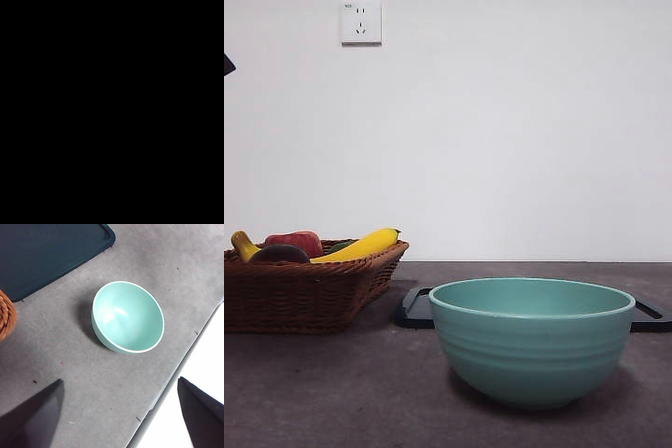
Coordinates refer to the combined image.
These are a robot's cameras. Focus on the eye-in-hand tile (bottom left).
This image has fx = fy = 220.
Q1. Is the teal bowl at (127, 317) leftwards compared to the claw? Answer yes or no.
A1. no

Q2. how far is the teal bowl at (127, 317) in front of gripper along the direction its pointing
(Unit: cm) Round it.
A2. about 27 cm

